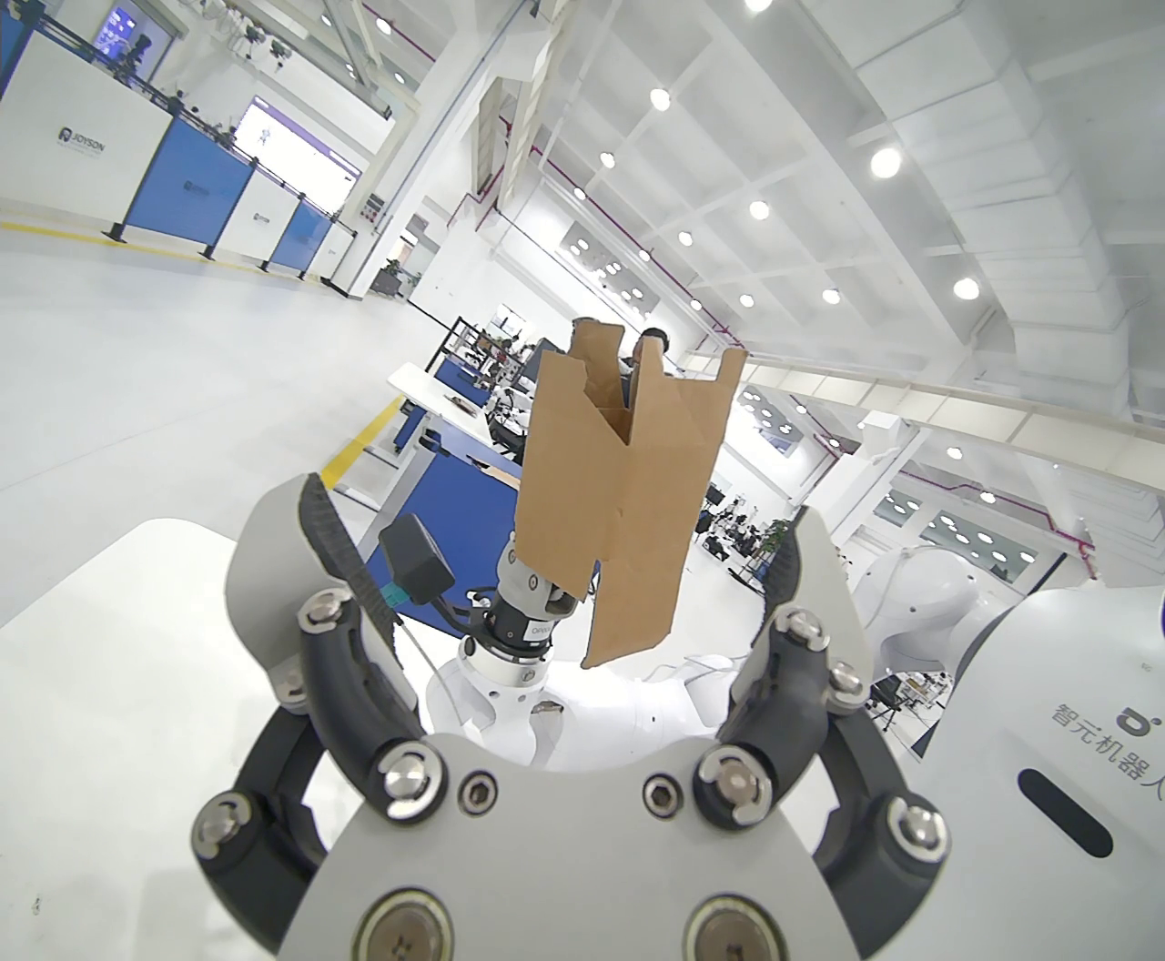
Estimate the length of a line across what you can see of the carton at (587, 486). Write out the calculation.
Real size ≈ 12.1 cm
Opposite edges: (523, 469), (696, 517)
Apparent size = √((696 − 523)² + (517 − 469)²) = 180 px
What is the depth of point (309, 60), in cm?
473.1
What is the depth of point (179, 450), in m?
1.74
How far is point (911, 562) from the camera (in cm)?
48.7
